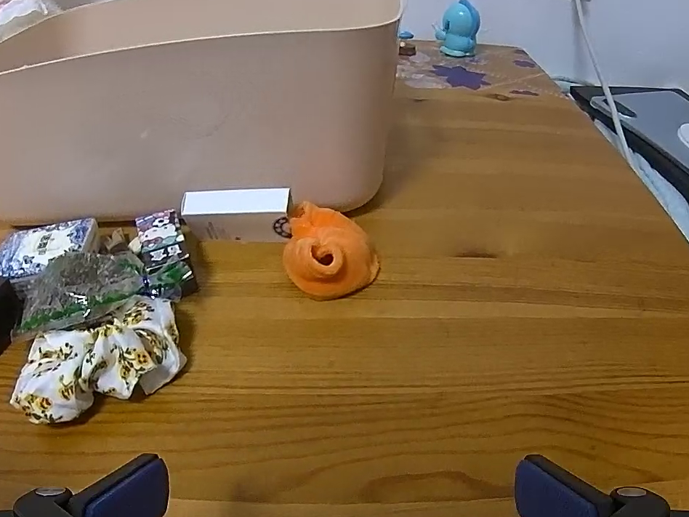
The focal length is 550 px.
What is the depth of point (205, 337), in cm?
25.3
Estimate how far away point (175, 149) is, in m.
0.27
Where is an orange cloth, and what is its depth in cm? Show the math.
Location: (330, 258)
Edges: (287, 243), (378, 269)
Size in pixels = √((378 − 287)² + (269 − 243)²) = 95 px
Physical size ≈ 4.9 cm
Depth = focal length × physical size / size in pixels = 550 × 4.9 / 95 = 28.4 cm
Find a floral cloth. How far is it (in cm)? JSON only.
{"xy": [116, 356], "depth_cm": 21.8}
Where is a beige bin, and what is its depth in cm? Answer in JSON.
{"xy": [107, 110], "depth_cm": 25.2}
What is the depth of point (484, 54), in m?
0.59
